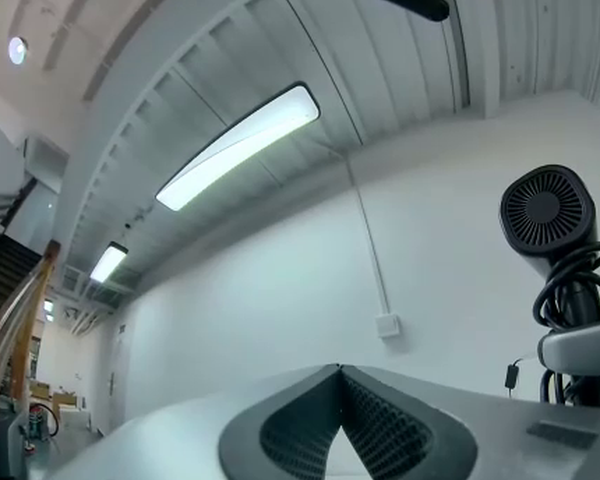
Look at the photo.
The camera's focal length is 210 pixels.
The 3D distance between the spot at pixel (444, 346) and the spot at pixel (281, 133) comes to one hundred twenty-two centimetres.
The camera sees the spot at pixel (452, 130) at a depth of one hundred eight centimetres.
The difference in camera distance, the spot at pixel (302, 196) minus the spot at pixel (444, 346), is ninety-six centimetres.
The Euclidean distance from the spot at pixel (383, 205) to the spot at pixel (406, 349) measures seventy-four centimetres.
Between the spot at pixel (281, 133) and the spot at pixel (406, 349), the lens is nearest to the spot at pixel (406, 349).
